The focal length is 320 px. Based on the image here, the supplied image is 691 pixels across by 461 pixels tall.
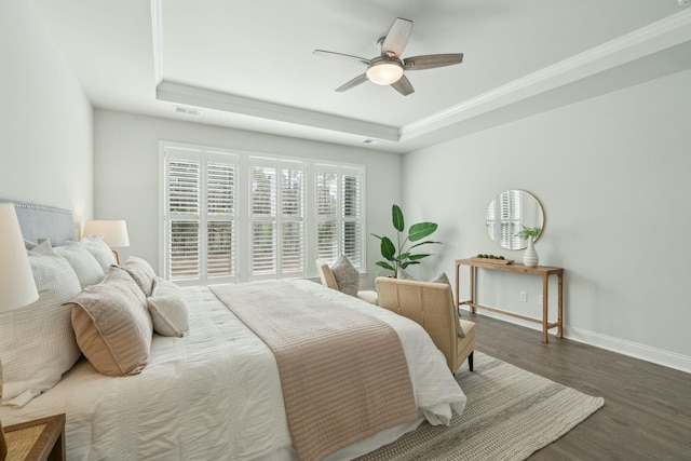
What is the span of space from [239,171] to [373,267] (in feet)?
9.34

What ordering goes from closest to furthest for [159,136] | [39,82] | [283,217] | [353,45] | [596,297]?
[39,82] → [353,45] → [596,297] → [159,136] → [283,217]

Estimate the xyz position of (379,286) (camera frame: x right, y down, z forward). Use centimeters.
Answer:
(29, 48, 271)

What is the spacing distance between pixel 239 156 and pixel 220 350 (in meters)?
3.53

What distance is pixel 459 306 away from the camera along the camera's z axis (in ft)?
16.3

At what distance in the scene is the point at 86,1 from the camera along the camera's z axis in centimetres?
202

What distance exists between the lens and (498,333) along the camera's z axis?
388cm

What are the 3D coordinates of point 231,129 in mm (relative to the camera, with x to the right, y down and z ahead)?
(-1634, -1456, 4574)

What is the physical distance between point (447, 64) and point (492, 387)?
259 centimetres

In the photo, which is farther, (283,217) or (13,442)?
(283,217)

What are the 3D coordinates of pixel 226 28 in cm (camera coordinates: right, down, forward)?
(-96, -163, 257)

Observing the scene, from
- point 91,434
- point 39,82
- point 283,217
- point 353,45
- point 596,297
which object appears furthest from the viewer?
point 283,217

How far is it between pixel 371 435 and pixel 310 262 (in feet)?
11.4

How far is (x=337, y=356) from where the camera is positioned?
177cm

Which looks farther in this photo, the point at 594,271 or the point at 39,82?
the point at 594,271

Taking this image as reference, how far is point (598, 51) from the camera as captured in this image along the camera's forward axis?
2828mm

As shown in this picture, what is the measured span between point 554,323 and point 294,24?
13.5ft

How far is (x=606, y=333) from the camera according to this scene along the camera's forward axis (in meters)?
3.39

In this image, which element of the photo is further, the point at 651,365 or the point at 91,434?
the point at 651,365

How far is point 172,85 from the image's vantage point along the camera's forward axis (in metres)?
3.54

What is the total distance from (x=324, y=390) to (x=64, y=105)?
3038 mm

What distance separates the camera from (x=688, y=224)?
2896 mm

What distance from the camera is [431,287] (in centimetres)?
228
